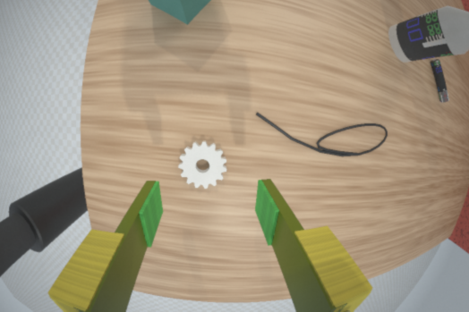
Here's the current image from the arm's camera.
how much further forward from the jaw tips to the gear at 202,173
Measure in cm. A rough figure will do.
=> Something like 5 centimeters.
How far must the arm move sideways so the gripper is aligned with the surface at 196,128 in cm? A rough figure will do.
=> Estimate: 1 centimeter to the left.
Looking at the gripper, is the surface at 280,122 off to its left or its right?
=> Right!
